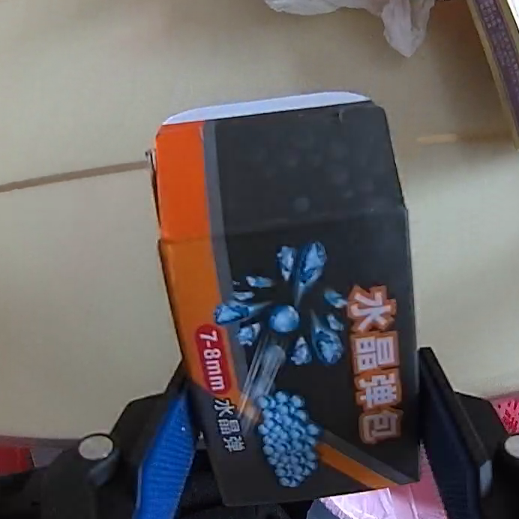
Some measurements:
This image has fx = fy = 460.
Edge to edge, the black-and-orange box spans 5.0cm.
